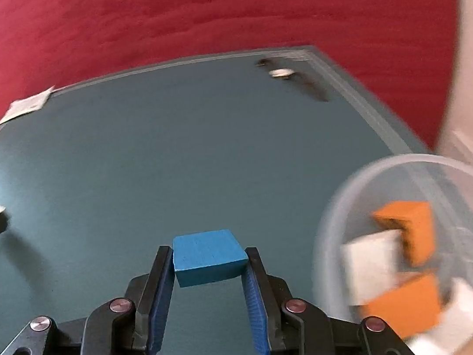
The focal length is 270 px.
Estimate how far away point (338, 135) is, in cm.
27.5
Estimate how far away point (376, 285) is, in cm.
13.1
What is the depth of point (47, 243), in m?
0.222
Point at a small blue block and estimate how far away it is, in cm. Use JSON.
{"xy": [204, 257], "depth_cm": 10.5}
